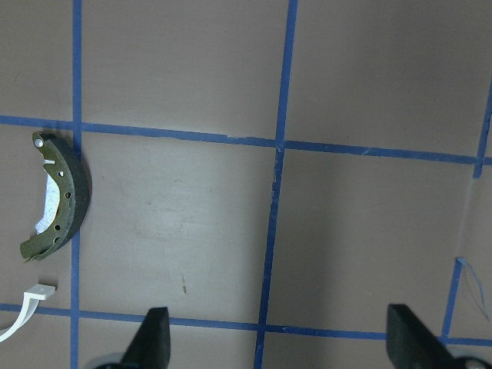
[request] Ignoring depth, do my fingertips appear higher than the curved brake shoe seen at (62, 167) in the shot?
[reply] no
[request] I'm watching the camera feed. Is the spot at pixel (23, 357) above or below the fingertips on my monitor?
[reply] below
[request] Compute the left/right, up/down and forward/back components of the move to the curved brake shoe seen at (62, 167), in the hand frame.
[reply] 0.221 m to the left, then 0.051 m up, then 0.242 m forward
